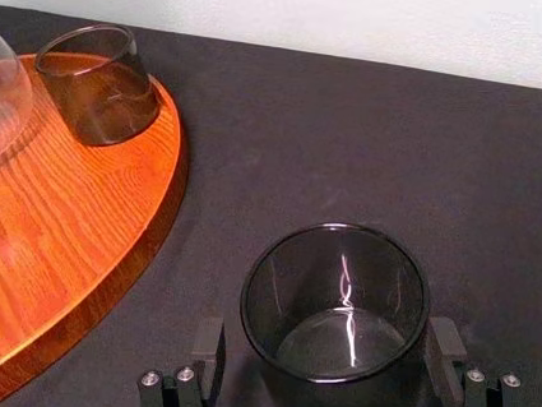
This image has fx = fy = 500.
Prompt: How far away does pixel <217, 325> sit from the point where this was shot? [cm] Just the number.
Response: 17.7

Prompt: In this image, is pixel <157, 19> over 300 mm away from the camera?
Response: yes

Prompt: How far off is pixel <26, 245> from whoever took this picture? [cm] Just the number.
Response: 29.7

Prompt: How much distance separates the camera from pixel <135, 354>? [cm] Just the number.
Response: 23.8

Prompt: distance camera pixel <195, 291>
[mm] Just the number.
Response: 256

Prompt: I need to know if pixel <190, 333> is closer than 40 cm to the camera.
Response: yes

